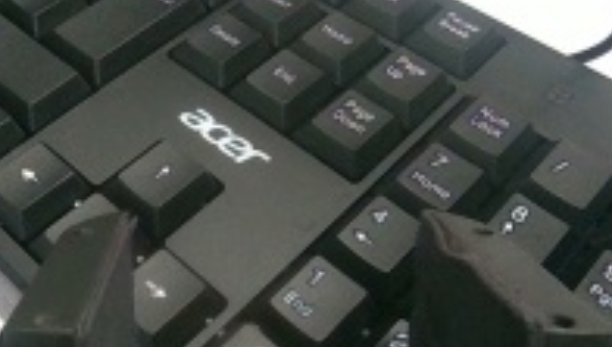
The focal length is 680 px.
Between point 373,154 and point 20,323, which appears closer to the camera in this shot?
point 20,323

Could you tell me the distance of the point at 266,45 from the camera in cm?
16.4

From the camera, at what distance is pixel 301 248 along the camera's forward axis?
132 millimetres

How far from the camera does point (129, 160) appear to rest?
141 mm

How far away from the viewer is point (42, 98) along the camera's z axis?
14.6cm

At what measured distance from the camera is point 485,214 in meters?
0.142

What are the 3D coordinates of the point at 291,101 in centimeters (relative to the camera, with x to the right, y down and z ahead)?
(-0.4, -1.5, 15.1)

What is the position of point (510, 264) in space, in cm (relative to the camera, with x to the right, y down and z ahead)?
(2.4, 1.1, 8.5)

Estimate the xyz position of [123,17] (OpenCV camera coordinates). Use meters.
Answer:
(-0.045, -0.038, 0.164)

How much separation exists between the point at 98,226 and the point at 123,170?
0.050 m

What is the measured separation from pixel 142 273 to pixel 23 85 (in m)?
0.057

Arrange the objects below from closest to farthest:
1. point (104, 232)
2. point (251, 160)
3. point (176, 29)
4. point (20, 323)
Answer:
1. point (20, 323)
2. point (104, 232)
3. point (251, 160)
4. point (176, 29)

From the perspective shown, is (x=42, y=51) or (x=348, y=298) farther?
(x=42, y=51)

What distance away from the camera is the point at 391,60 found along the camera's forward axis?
16.0cm

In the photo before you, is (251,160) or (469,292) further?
(251,160)

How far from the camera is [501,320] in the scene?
77 mm

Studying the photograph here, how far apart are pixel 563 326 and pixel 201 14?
0.409 ft

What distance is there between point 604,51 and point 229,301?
115mm

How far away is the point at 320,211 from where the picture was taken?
5.42 inches

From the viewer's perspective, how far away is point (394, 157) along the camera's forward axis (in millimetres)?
148

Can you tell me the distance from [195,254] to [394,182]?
4.3cm

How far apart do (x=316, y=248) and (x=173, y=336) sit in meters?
0.034

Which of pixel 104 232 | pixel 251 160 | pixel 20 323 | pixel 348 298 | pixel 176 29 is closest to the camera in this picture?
pixel 20 323
